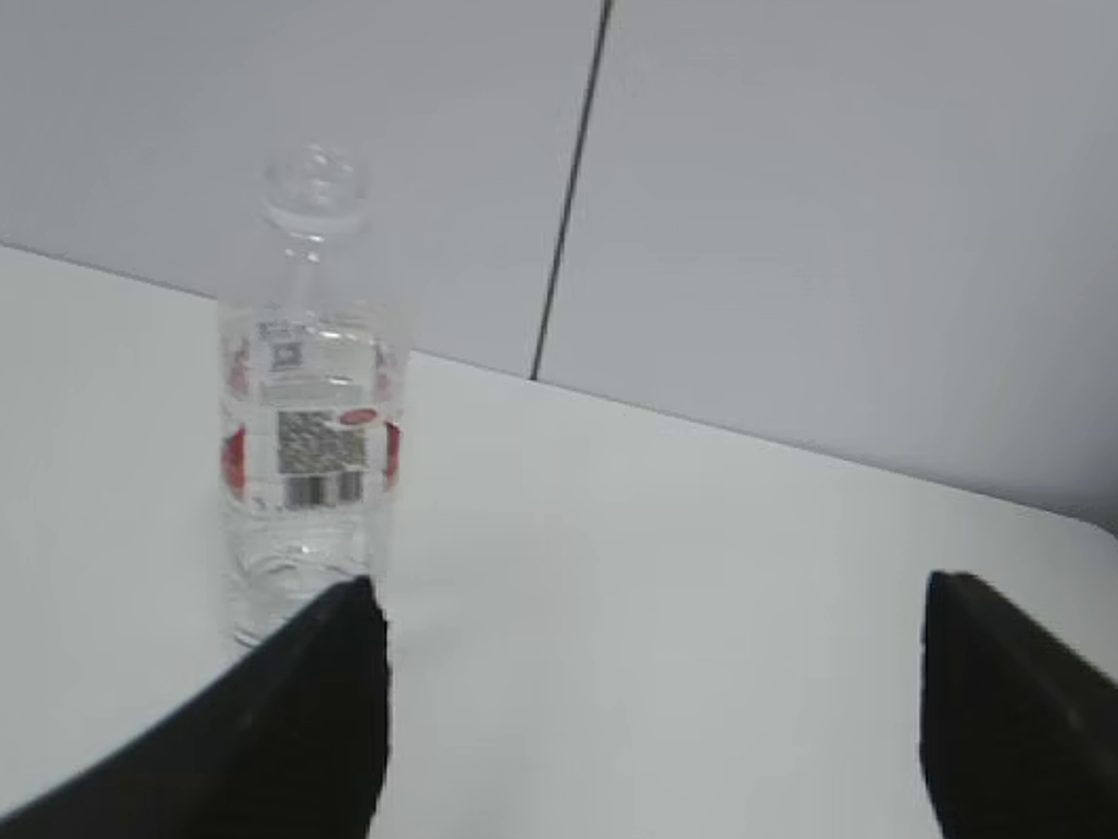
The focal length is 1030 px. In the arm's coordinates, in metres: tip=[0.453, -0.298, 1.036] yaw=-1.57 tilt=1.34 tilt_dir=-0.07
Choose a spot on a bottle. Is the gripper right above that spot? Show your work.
Bottle: at (309, 415)
Going straight down, the gripper lands: below the picture
Offset right in the picture ~ -0.069 m
Offset up in the picture ~ 0.193 m
Picture right, in the arm's axes = (cos(yaw), sin(yaw)) = (cos(-1.57), sin(-1.57)) = (0.001, -1.000)
Picture up, in the arm's axes = (-sin(yaw), cos(yaw)) = (1.000, 0.001)
Move = offset right * picture right + offset up * picture up = -0.069 * (0.001, -1.000) + 0.193 * (1.000, 0.001) = (0.193, 0.069) m
New position = tip + move = (0.453, -0.298) + (0.193, 0.069) = (0.646, -0.229) m
Distance to move = sqrt(0.193**2 + 0.069**2) = 0.205 m
Lined up (within 0.02 m)? 0.205 >= 0.02, so no
